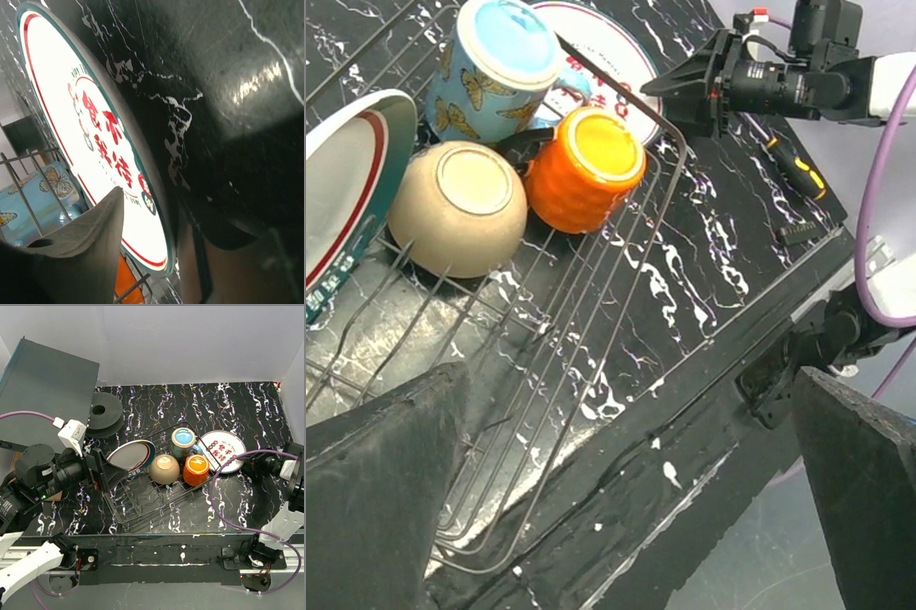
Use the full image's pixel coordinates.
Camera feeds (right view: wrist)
From the small ribbed orange cup at (585, 166) to the smooth cream bowl at (457, 210) it is 11 centimetres.
Side to side, the width of the smooth cream bowl at (457, 210) is about 10 centimetres.
The small ribbed orange cup at (585, 166) is roughly 11 centimetres across.
